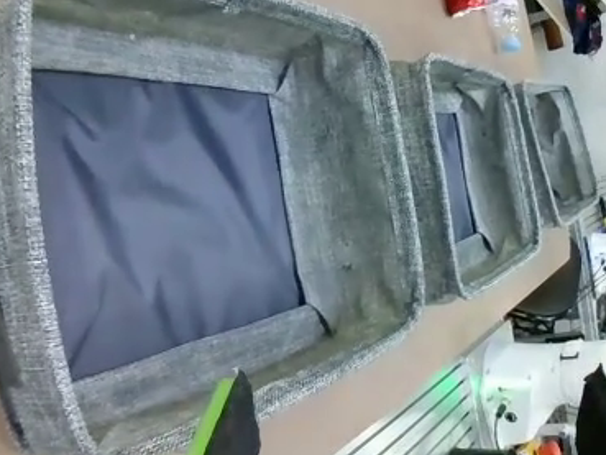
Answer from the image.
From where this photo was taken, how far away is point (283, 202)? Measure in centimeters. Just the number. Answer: 44
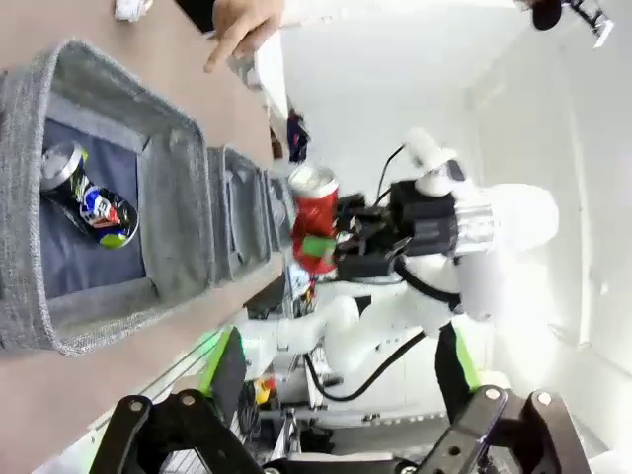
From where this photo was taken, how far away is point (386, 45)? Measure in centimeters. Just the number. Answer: 257
